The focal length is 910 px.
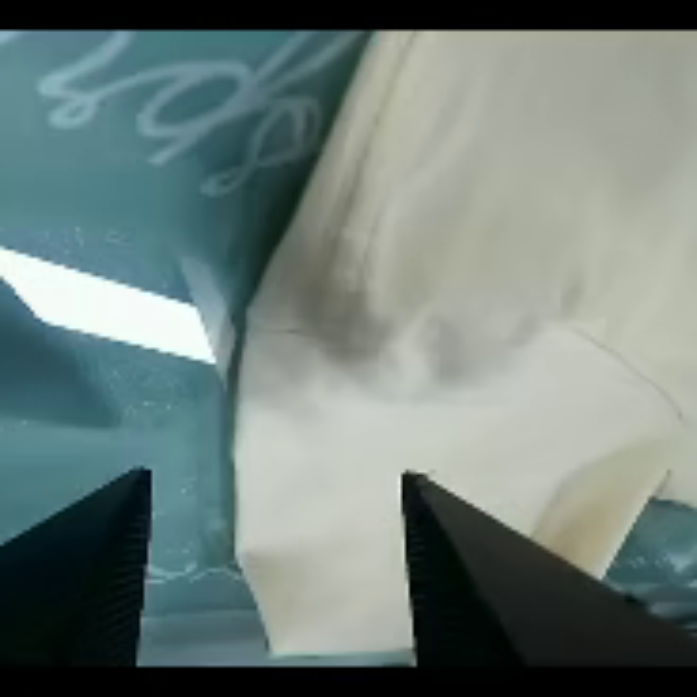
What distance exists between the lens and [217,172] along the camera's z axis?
0.134 meters

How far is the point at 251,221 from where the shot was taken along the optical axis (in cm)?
14.4

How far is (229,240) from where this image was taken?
0.145m

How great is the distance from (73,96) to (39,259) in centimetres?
2.6

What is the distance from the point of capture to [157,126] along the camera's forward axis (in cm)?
12.4

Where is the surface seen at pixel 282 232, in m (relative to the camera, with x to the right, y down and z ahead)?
(-0.011, -0.019, 0.150)

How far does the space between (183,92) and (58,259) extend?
1.21 inches

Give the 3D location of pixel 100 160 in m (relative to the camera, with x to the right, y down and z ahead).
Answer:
(-0.034, -0.026, 0.123)

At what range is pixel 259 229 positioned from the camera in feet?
0.479

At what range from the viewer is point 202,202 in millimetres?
137

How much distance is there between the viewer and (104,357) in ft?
0.489

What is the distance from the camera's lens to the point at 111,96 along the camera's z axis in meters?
0.118

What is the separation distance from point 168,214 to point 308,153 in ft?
0.077

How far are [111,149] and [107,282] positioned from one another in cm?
2.3

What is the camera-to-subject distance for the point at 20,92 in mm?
111

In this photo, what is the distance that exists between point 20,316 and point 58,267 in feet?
0.034

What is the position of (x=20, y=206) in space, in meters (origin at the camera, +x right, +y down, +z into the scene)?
(-0.045, -0.019, 0.122)
